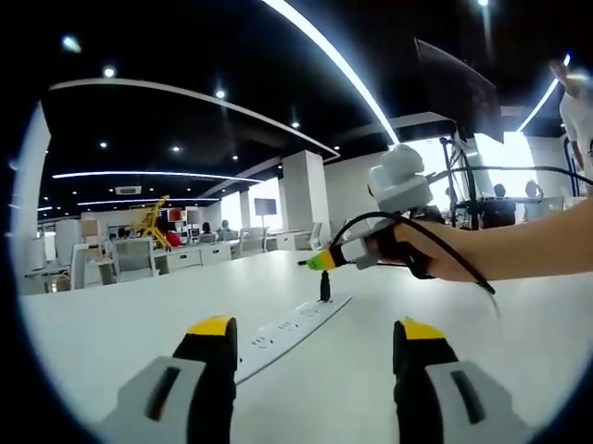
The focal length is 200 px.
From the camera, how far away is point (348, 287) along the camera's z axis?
351 mm

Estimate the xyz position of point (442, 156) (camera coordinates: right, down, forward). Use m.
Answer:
(2.952, -1.583, 3.471)

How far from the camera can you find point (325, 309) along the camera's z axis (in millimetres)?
259

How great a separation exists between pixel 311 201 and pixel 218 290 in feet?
13.06

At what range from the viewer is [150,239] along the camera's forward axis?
1373 mm

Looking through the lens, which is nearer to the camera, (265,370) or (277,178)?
(265,370)

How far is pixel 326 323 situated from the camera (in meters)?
0.22

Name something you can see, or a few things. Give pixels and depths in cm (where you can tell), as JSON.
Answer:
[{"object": "white tabletop", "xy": [120, 324]}, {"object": "socket strip", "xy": [292, 328], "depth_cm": 21.2}, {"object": "USB plug", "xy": [325, 288], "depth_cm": 28.0}]

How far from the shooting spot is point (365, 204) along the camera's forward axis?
501.4cm

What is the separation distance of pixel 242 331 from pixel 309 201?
4.13m

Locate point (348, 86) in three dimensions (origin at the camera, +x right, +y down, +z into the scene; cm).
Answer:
(57.9, -216.5, 240.1)

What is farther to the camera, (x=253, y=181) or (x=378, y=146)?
(x=253, y=181)

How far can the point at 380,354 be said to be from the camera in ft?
0.47

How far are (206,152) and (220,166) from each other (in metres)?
0.99

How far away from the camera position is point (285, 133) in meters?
3.83

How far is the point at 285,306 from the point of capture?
28.7 cm

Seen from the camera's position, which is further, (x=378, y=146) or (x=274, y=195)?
(x=274, y=195)

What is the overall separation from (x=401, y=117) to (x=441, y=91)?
3330 millimetres
